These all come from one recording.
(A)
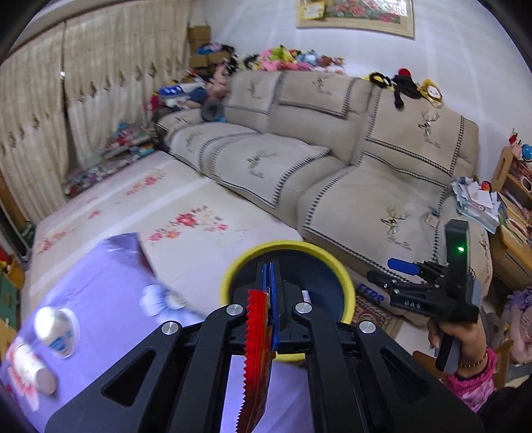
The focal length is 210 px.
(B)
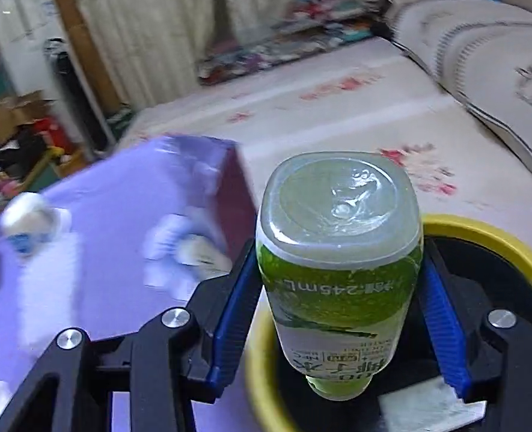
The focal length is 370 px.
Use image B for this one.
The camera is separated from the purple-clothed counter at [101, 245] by 0.4 m.
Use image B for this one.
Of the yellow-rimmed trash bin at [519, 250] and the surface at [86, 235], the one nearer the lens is the yellow-rimmed trash bin at [519, 250].
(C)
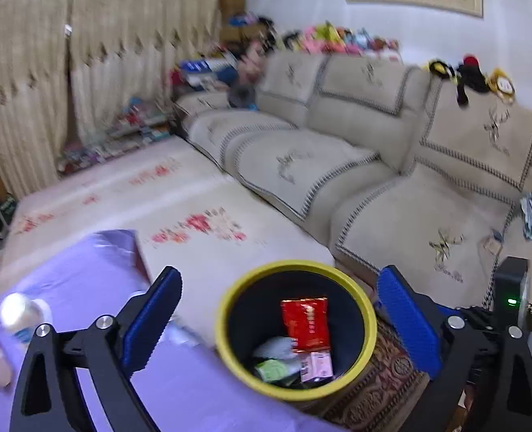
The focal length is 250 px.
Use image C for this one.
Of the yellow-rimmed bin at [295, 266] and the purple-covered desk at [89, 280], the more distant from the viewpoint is the yellow-rimmed bin.
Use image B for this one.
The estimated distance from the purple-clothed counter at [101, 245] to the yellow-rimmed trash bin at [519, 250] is 0.4 m.
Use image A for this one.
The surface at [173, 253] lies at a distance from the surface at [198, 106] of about 1.5 m.
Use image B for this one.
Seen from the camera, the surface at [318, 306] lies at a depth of 0.1 m.
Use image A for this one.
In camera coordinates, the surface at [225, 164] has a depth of 1.2 m.
